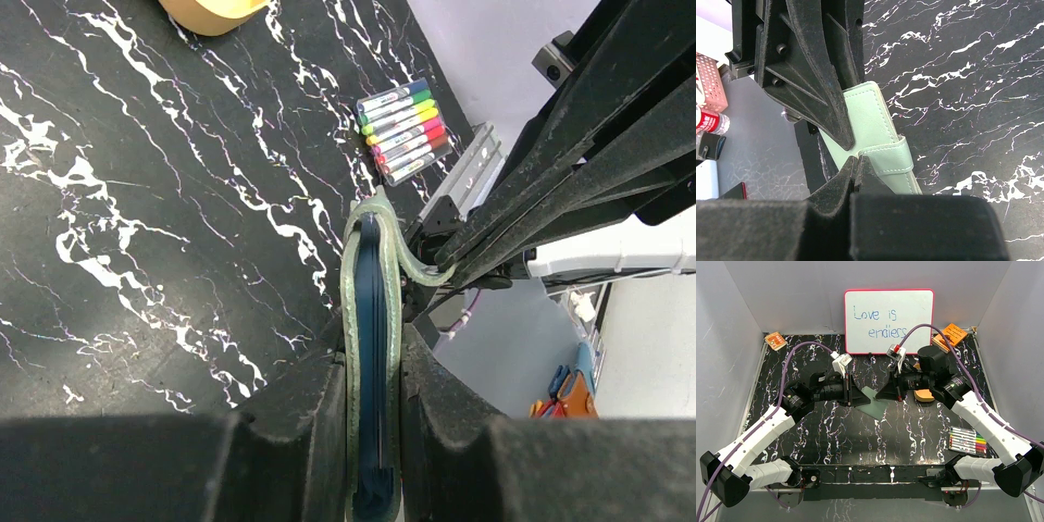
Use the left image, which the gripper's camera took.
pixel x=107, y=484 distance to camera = 3 cm
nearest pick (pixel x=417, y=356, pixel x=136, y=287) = pixel x=417, y=356
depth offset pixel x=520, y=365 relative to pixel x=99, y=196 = 37 cm
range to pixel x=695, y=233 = 40 cm
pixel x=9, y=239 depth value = 31 cm
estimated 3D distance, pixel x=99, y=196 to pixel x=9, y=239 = 6 cm
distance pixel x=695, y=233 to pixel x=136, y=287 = 47 cm
